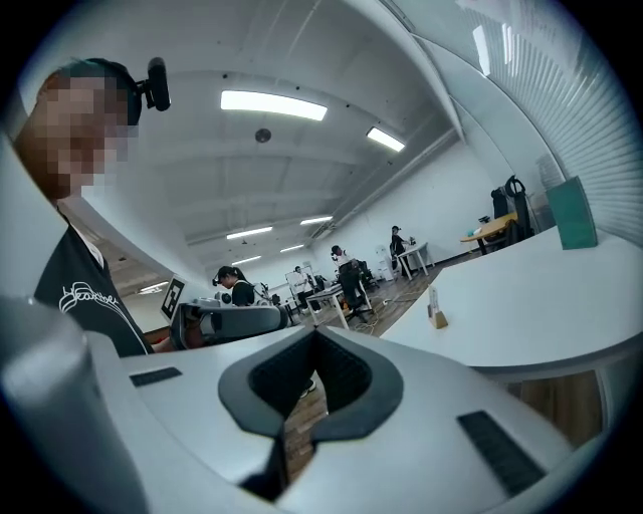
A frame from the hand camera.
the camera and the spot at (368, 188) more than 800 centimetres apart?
no
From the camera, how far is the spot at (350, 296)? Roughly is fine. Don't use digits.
two hundred eighty-nine centimetres
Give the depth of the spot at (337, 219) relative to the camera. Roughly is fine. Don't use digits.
six hundred forty-two centimetres
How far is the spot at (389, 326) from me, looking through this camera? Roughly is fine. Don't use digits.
two hundred seventeen centimetres
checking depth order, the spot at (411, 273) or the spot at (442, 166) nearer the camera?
the spot at (442, 166)
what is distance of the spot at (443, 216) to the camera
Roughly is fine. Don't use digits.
three hundred forty-nine centimetres
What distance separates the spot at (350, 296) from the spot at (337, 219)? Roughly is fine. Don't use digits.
four hundred twenty-four centimetres
